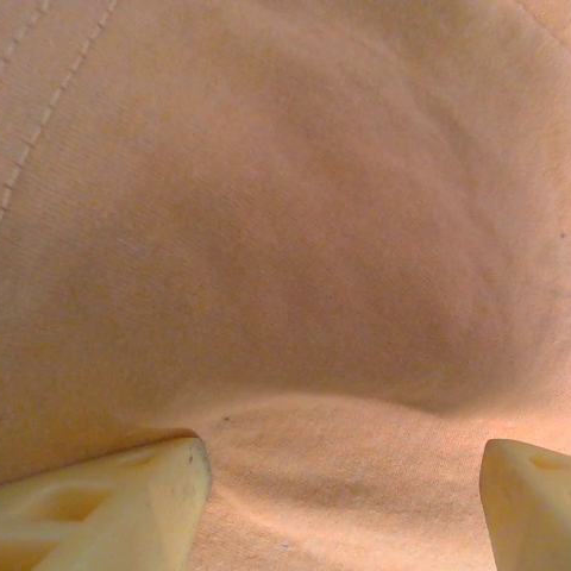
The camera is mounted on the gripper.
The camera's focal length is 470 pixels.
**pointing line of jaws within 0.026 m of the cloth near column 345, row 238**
no

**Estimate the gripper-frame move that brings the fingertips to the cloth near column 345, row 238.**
right 0.001 m; up 0.040 m; forward 0.019 m

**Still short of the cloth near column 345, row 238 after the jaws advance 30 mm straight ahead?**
no

